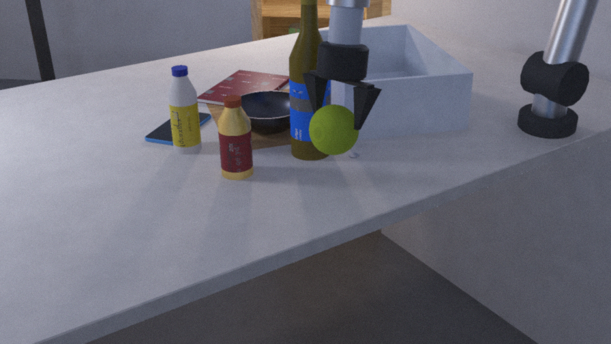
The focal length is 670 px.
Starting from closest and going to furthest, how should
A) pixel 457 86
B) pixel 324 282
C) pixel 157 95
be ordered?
1. pixel 457 86
2. pixel 157 95
3. pixel 324 282

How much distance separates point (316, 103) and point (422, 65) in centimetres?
54.0

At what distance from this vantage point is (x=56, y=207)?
3.618ft

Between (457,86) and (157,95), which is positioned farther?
(157,95)

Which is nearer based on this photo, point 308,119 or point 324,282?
point 308,119

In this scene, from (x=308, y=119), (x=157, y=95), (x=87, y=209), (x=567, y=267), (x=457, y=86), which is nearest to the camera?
(x=87, y=209)

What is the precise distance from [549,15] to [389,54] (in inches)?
16.78

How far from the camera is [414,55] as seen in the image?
1.590m

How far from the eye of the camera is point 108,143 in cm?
132.3

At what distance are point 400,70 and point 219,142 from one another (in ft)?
2.223

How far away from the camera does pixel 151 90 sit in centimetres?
159.0

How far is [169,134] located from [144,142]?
52mm

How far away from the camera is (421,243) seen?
239.8cm

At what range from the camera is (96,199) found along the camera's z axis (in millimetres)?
1123

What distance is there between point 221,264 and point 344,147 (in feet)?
0.882

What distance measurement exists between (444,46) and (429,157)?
72.3 cm

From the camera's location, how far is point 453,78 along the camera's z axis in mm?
1301

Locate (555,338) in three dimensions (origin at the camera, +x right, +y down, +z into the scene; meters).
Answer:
(0.738, 0.490, 1.966)

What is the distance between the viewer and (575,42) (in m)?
1.253

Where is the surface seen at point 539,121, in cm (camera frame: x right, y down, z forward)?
(45.9, -9.8, 130.4)

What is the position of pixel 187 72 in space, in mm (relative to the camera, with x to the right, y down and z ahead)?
(-217, -182, 1222)

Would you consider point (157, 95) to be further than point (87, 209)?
Yes

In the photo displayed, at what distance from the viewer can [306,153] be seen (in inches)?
48.66
